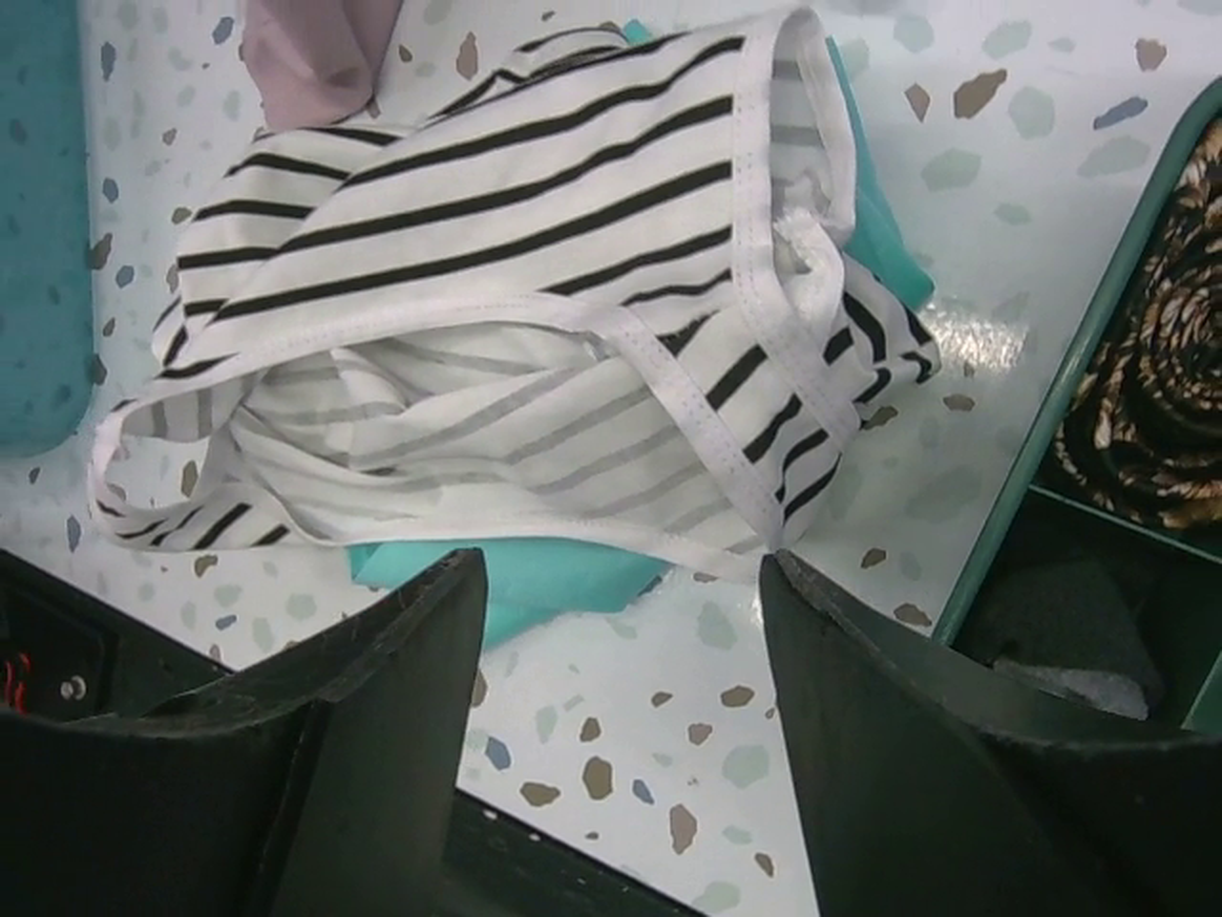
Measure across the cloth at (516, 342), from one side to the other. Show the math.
Actual size ≈ 20.5 cm
Opposite edges: (506, 535), (533, 43)
Size in the image = √((533 - 506)² + (535 - 43)²) = 493 px
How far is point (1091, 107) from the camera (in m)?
0.253
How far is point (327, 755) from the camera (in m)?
0.071
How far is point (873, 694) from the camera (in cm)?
8.1
